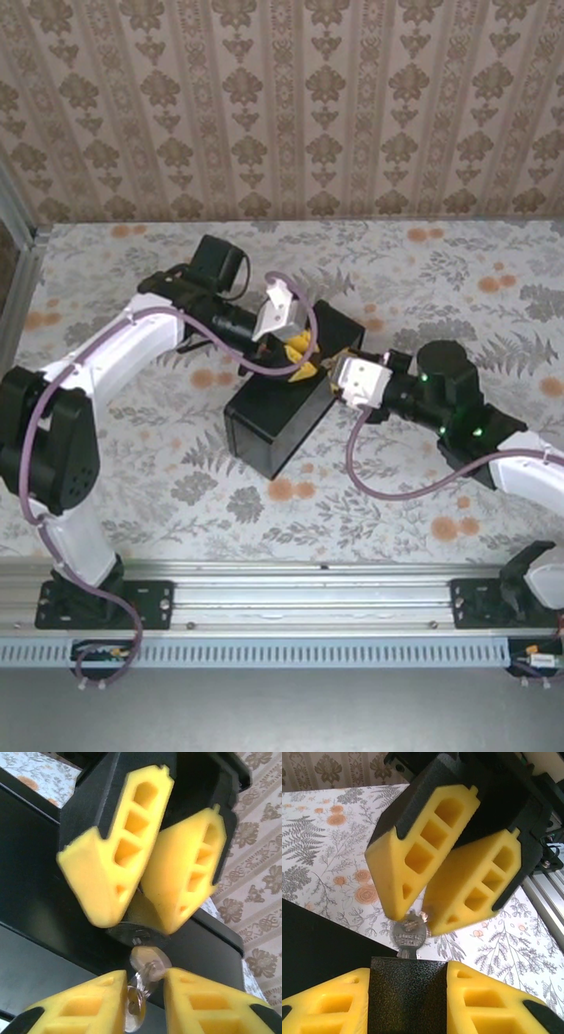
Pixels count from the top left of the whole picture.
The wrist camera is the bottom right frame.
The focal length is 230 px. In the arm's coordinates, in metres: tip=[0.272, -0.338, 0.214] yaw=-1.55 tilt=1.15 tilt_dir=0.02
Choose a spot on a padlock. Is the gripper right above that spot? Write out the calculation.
Padlock: at (408, 986)
Spot straight below the gripper: (406, 977)
Error right in the picture ~ 0.001 m
Error up in the picture ~ -0.007 m
Picture right, in the arm's axes = (cos(yaw), sin(yaw)) = (cos(-1.55), sin(-1.55)) = (0.021, -1.000)
Picture up, in the arm's axes = (-sin(yaw), cos(yaw)) = (1.000, 0.021)
Move = error right * picture right + error up * picture up = 0.001 * (0.021, -1.000) + (-0.007) * (1.000, 0.021) = (-0.007, -0.001) m
New position = tip + move = (0.272, -0.338) + (-0.007, -0.001) = (0.265, -0.339) m
Length of the move = sqrt((-0.007)**2 + (-0.001)**2) = 0.007 m
Lined up (within 0.02 m)? 0.007 < 0.02, so yes
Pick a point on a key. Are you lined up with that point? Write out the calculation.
Key: at (409, 933)
Spot straight below the gripper: (406, 977)
Error right in the picture ~ 0.001 m
Error up in the picture ~ 0.016 m
Picture right, in the arm's axes = (cos(yaw), sin(yaw)) = (cos(-1.55), sin(-1.55)) = (0.021, -1.000)
Picture up, in the arm's axes = (-sin(yaw), cos(yaw)) = (1.000, 0.021)
Move = error right * picture right + error up * picture up = 0.001 * (0.021, -1.000) + 0.016 * (1.000, 0.021) = (0.016, -0.001) m
New position = tip + move = (0.272, -0.338) + (0.016, -0.001) = (0.288, -0.339) m
Length of the move = sqrt(0.016**2 + (-0.001)**2) = 0.016 m
Lined up (within 0.02 m)? 0.016 < 0.02, so yes
